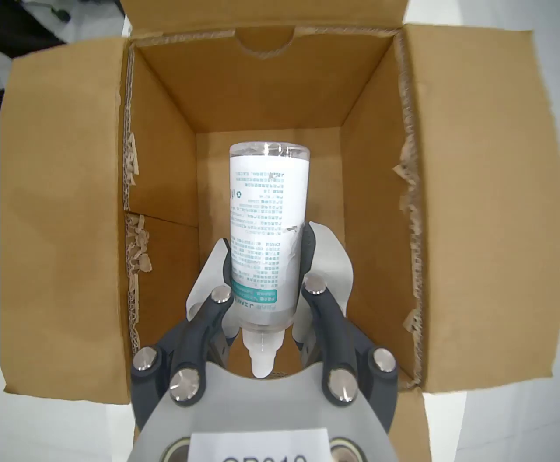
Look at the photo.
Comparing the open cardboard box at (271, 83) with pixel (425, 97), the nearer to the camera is pixel (425, 97).
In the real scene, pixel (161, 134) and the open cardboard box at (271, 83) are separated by 12.8 cm, point to point.
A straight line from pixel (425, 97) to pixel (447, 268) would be 13.3 cm long.
